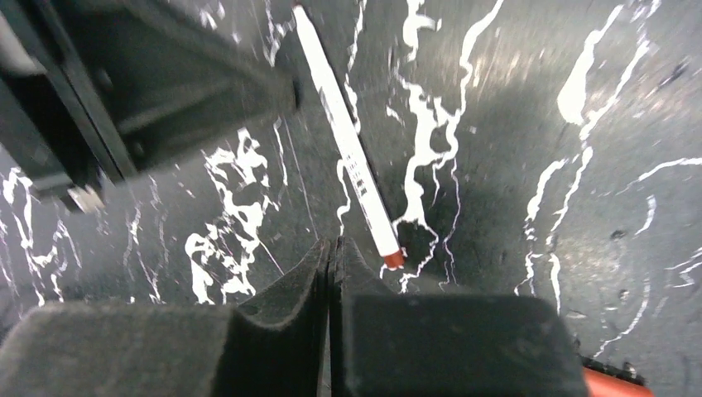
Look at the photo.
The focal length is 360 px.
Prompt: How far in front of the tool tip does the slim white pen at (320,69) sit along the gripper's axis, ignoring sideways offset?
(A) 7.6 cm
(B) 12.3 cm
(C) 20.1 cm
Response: A

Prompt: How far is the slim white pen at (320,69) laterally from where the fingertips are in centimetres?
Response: left by 0.5 cm

